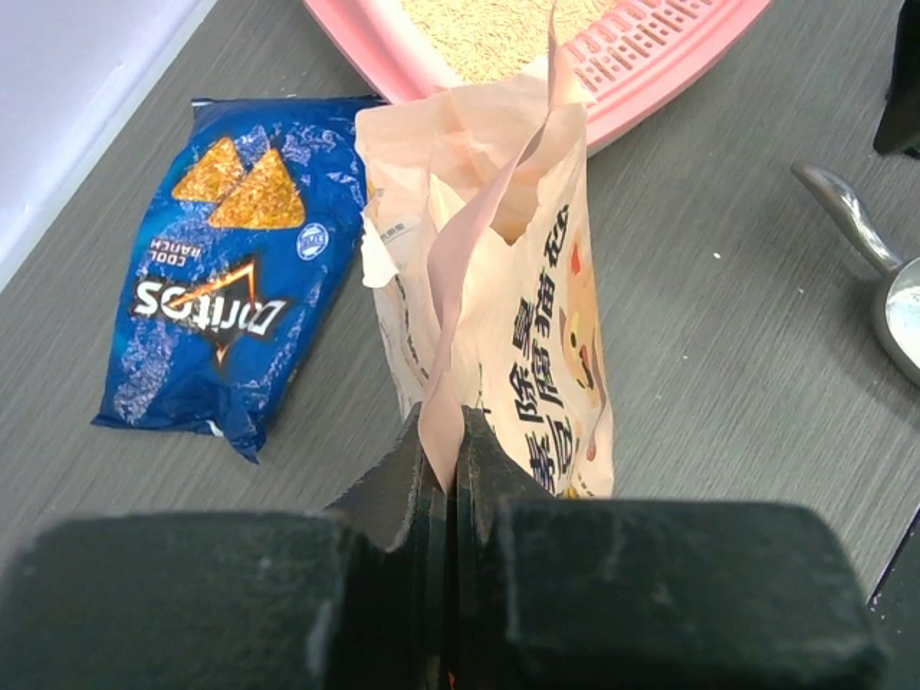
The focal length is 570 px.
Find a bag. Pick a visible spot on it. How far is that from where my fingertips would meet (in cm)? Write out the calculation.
Where the fingertips would meet: at (448, 417), depth ≈ 14.9 cm
Bag: at (250, 230), depth ≈ 44.1 cm
Ahead = object depth − fingertip depth = 44.1 − 14.9 = 29.2 cm
Right of the fingertips ≈ -16.2 cm
Down from the fingertips ≈ -11.0 cm
Distance = √(ahead² + right² + down²) = √(29.2² + (-16.2)² + (-11.0)²) = 35.2 cm
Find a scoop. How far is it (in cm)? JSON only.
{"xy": [896, 308], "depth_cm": 37.0}
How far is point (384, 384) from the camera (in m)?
0.434
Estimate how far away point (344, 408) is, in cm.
43.4
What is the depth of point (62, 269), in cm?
49.7
